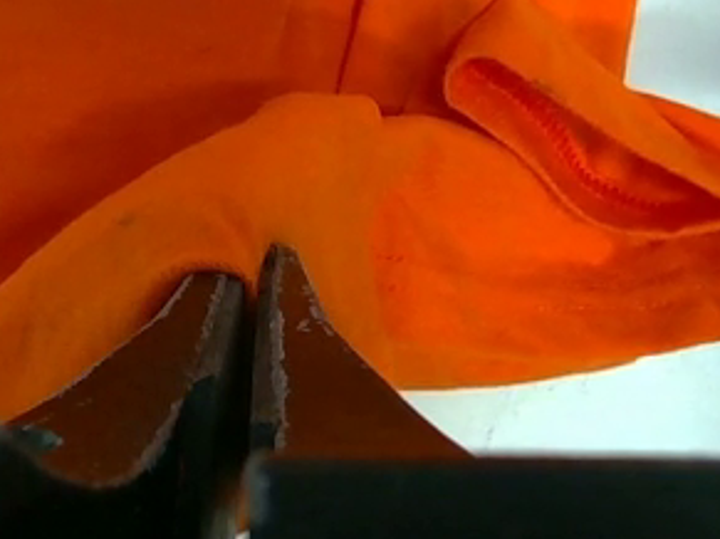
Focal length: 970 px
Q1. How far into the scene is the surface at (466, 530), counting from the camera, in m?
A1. It's roughly 0.034 meters from the lens.

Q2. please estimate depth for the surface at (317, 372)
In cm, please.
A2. The surface at (317, 372) sits about 9.5 centimeters away.

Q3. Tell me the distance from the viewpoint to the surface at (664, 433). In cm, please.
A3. The camera is 40.3 centimeters from the surface at (664, 433).

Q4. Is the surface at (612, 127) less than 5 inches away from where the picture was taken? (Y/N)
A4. N

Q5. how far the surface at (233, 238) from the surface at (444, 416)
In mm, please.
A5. It's about 183 millimeters.

